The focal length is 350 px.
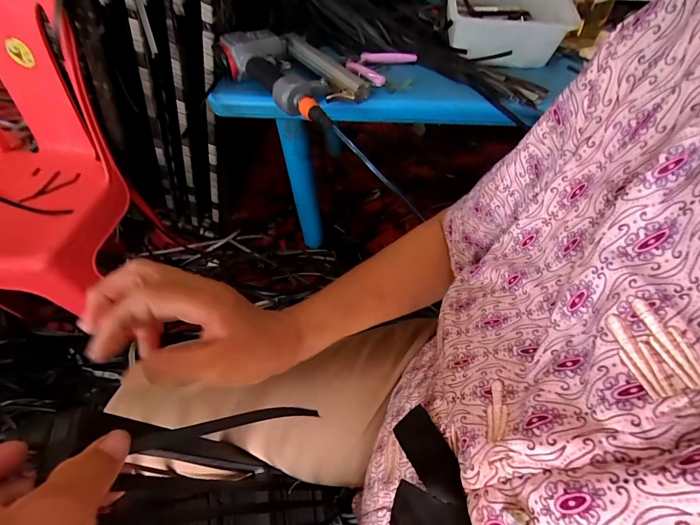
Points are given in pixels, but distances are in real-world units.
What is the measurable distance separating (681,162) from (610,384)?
0.099 meters

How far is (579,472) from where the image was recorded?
5.28 inches

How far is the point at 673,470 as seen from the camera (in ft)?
0.368

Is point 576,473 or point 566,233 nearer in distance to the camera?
point 576,473

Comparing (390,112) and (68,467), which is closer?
(68,467)

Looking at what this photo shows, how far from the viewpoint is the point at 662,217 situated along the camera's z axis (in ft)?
0.496

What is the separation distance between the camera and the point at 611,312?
0.153 meters

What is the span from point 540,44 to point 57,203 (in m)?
0.960

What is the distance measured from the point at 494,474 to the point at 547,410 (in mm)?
38

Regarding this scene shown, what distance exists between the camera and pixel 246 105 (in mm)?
599

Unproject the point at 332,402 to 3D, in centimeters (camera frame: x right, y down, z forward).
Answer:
(-1.7, 14.0, 34.6)

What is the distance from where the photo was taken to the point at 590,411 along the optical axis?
0.147 metres

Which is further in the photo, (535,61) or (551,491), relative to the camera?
(535,61)

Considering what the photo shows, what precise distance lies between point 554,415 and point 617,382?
29 mm

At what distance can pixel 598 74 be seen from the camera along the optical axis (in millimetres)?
188

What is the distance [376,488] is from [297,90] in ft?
1.709

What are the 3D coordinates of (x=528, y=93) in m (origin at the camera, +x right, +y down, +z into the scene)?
(0.283, -0.268, 0.549)

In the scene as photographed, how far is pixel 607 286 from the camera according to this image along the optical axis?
0.522 feet

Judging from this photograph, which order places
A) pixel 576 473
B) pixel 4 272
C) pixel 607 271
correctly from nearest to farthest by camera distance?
pixel 576 473 → pixel 607 271 → pixel 4 272

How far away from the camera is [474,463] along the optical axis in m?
0.167

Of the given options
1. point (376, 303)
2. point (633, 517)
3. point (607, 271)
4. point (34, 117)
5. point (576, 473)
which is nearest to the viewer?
point (633, 517)

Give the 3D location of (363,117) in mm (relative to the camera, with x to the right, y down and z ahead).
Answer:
(23, -246, 588)

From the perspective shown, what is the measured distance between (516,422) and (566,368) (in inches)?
1.40
